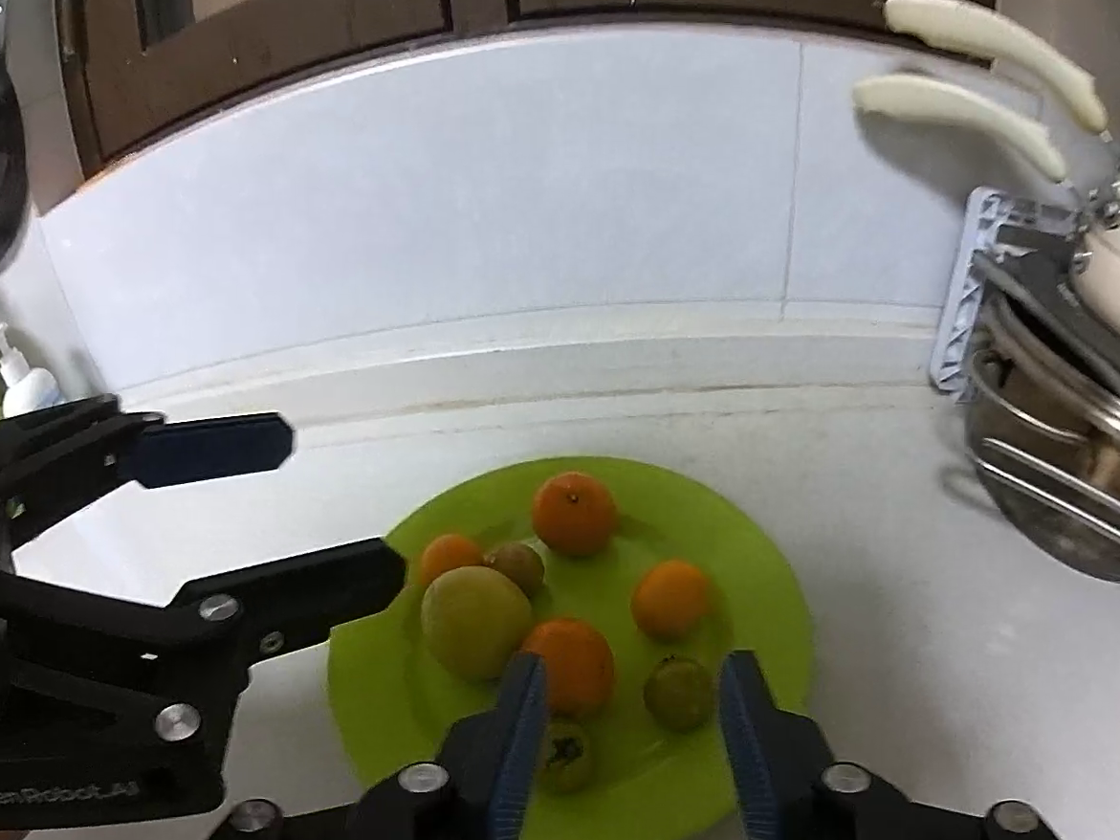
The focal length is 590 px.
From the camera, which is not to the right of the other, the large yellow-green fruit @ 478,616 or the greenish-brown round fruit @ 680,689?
The large yellow-green fruit.
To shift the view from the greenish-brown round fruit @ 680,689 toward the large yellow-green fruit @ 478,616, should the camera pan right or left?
Left.
